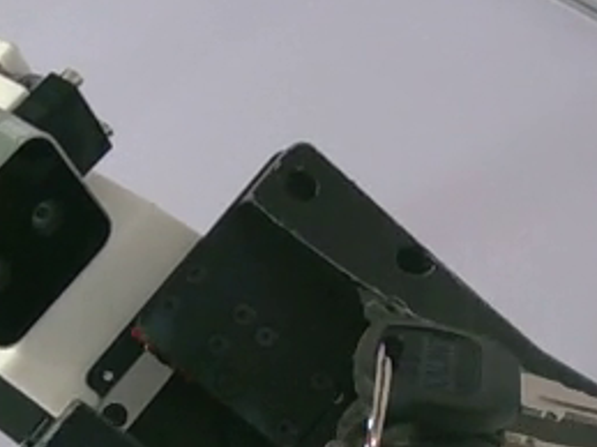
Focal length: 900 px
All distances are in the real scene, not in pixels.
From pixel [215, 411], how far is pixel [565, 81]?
Roughly 71 cm

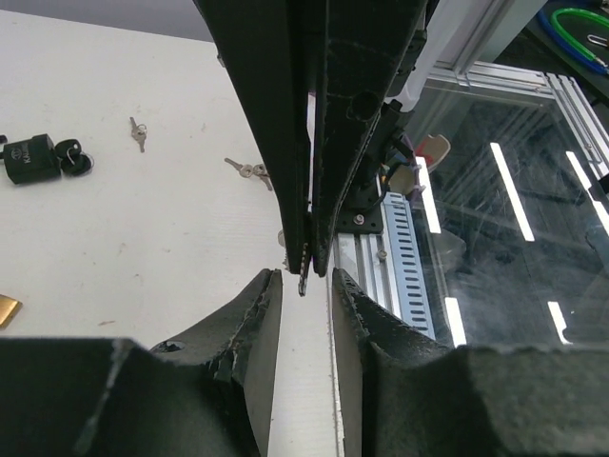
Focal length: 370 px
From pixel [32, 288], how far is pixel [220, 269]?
Roughly 19 cm

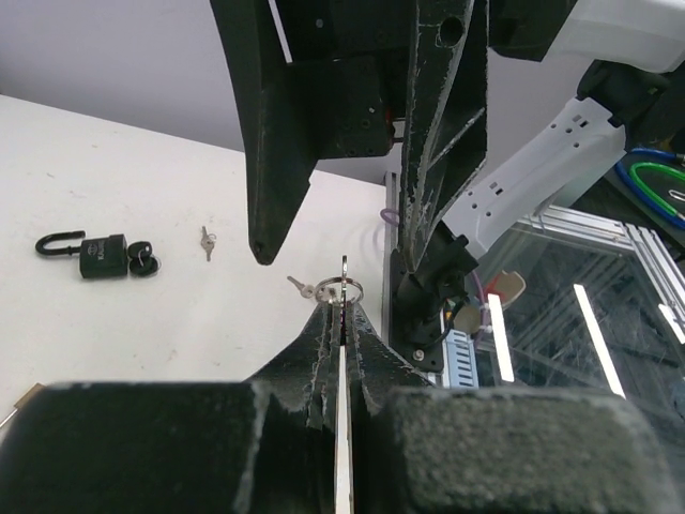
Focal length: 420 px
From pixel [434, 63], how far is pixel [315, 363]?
Roughly 11 cm

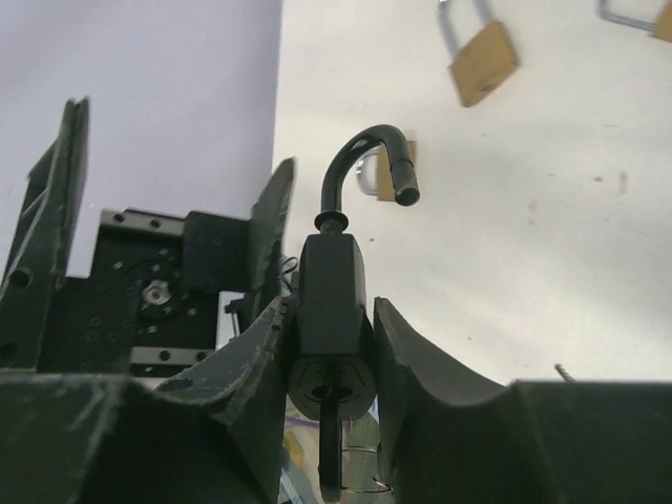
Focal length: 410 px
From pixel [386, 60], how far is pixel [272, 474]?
Roughly 48 cm

